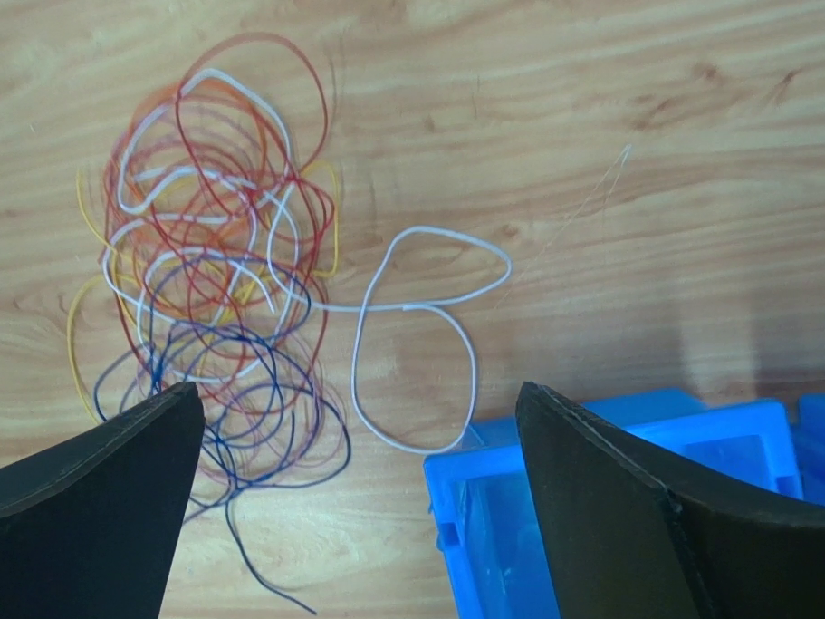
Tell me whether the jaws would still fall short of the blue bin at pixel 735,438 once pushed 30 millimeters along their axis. Yes.
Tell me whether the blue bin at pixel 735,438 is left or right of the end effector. Right.
